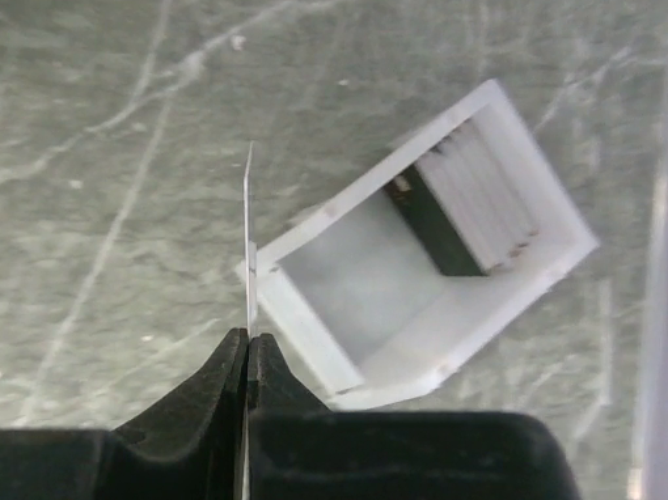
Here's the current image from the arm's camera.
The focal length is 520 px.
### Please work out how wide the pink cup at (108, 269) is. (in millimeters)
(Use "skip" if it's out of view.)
skip

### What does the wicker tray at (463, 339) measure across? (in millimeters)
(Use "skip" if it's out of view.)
skip

### is there a white tray here
Reply YES or NO.
YES

